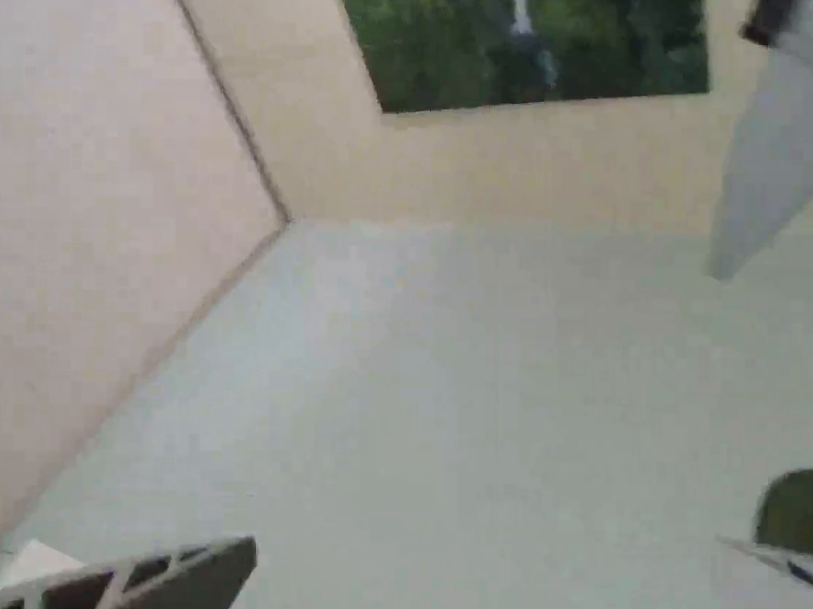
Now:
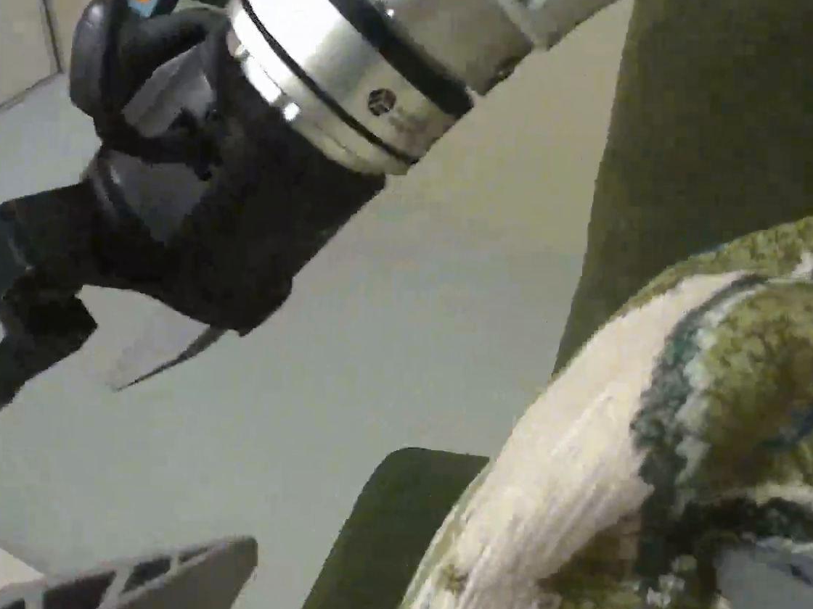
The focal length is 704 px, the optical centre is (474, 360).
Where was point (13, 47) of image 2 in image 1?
[233, 213]
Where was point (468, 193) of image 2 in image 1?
[717, 210]
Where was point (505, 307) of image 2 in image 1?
[802, 313]
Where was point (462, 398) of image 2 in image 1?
[793, 420]
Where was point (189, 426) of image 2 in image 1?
[514, 515]
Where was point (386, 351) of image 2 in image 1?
[691, 392]
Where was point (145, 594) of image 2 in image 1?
on the gripper
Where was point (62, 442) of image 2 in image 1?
[392, 558]
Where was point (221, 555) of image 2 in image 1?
on the gripper
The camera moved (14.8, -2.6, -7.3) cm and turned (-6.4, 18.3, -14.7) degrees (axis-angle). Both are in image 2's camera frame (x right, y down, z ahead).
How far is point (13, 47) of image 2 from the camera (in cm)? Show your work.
In image 1: (233, 213)
Lens distortion: too large to triangulate
Depth by eye ~ 173.4 cm
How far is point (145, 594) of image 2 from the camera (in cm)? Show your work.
In image 1: it moves with the camera, so can't triangulate
Depth by eye ~ 8.3 cm
